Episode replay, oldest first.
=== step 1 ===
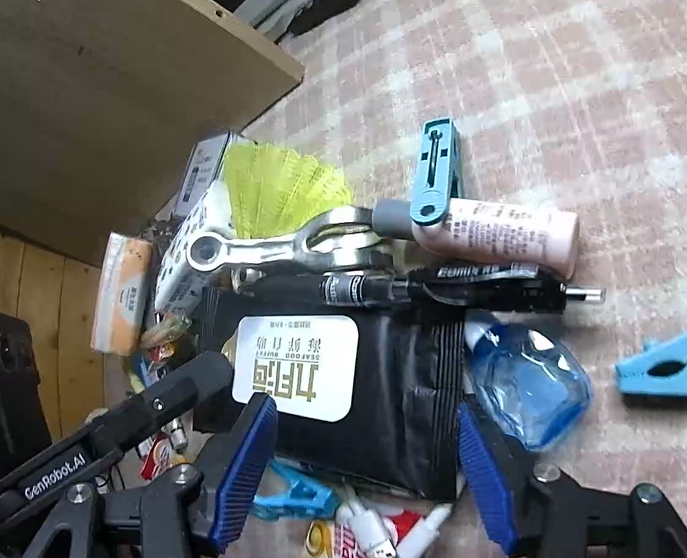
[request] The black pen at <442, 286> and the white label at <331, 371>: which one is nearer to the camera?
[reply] the black pen
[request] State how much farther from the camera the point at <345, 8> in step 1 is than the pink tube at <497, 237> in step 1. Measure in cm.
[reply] 10.6 centimetres
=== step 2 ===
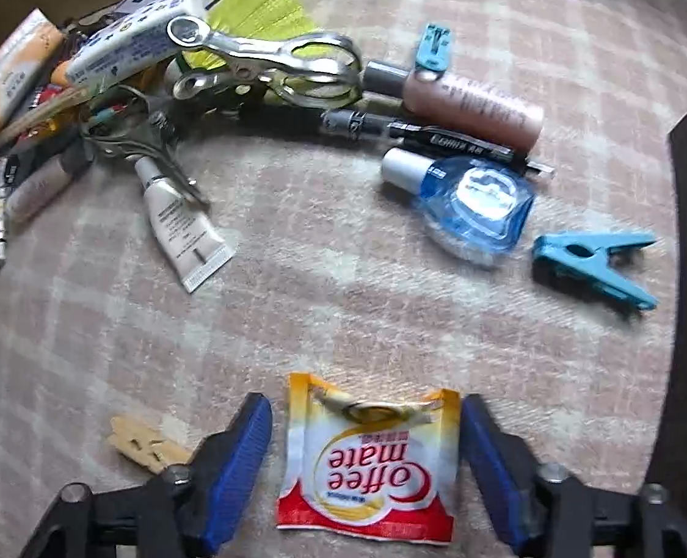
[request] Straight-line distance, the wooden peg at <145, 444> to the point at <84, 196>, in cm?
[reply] 13.6 centimetres
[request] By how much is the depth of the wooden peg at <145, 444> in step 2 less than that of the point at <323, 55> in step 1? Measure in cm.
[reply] 9.4 centimetres
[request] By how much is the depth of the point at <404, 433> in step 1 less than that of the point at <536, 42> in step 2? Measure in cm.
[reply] 3.2 centimetres
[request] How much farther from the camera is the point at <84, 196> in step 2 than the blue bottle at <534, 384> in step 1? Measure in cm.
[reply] 6.8 centimetres
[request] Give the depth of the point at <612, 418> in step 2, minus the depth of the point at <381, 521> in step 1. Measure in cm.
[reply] -2.3 centimetres
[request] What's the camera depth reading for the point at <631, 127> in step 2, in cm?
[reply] 13.1 centimetres
